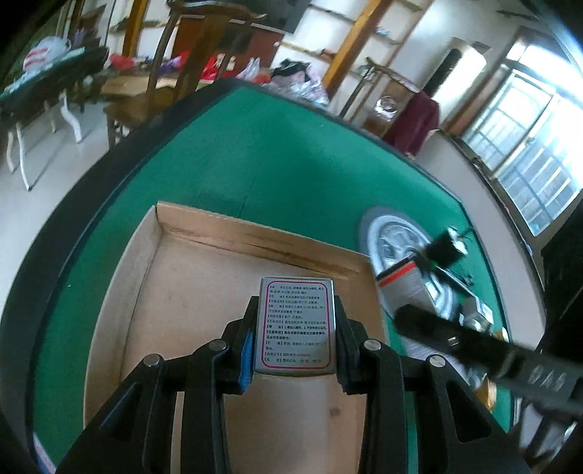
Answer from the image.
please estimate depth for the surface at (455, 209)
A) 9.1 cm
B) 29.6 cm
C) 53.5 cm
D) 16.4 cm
C) 53.5 cm

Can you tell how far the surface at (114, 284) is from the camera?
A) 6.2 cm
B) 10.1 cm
B) 10.1 cm

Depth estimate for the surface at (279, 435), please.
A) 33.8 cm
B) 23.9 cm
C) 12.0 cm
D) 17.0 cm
C) 12.0 cm

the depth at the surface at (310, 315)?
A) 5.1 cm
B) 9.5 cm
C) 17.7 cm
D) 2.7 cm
B) 9.5 cm

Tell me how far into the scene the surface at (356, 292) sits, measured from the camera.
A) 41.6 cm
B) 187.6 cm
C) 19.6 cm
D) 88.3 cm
C) 19.6 cm

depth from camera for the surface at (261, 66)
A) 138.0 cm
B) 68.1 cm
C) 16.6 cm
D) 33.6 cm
A) 138.0 cm

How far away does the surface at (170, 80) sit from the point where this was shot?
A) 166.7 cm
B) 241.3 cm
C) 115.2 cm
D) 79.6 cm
C) 115.2 cm

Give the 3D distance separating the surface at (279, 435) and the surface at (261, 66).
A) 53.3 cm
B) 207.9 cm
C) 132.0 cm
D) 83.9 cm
B) 207.9 cm

